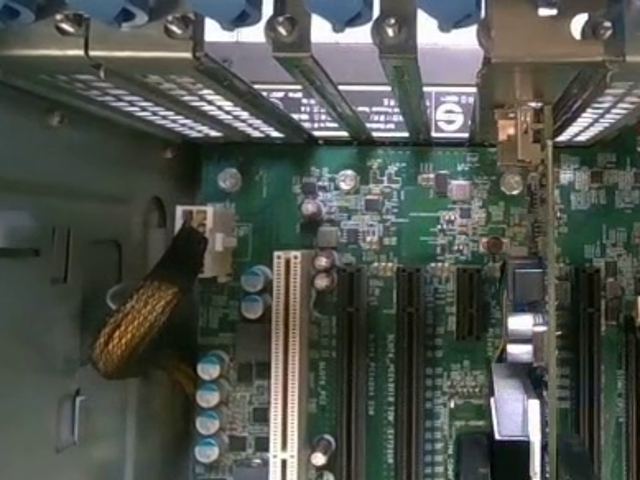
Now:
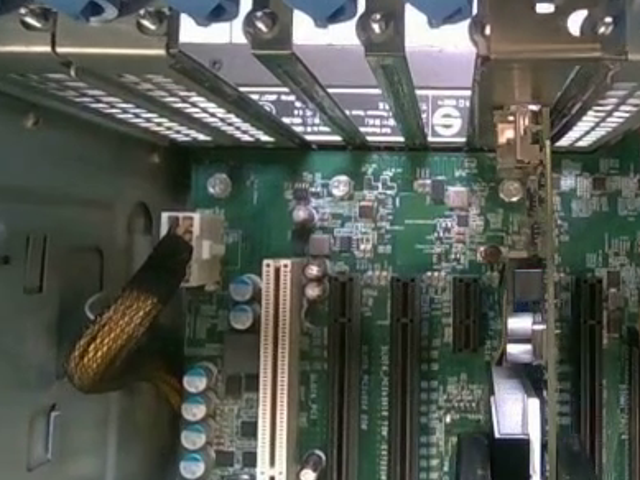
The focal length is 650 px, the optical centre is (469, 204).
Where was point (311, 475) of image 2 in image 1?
[321, 459]
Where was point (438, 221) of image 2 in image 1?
[441, 213]
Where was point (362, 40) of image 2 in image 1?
[376, 42]
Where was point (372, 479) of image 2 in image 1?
[379, 462]
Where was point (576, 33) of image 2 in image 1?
[577, 36]
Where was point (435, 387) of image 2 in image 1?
[439, 373]
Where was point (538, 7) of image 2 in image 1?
[541, 11]
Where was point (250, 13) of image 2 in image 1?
[272, 18]
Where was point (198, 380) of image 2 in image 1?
[211, 368]
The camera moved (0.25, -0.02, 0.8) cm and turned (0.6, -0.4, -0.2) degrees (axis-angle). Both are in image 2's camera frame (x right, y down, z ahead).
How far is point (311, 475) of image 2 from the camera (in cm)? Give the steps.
Match in image 1: (321, 459)
Lens distortion: small
Without the rotation = (321, 459) rotated by (-0.6, 0.4, 0.2) degrees = (324, 466)
Disparity in x = 324 - 311 = 13 px
Pixels from centre = 324 - 469 = -145 px
Depth = (focal length * move right - pixels from centre * move ahead) / disparity = (650 * 0.25 - (-145) * 0.8) / 13 = (162.5 - (-116)) / 13 = 278.5 / 13 = 21.4 cm
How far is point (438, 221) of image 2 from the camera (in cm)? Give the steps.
Match in image 1: (441, 213)
Lens distortion: small
Without the rotation = (441, 213) rotated by (-0.6, 0.4, 0.2) degrees = (445, 220)
Disparity in x = 445 - 438 = 7 px, too small to triangulate
Estimated depth ≈ 22.5 cm
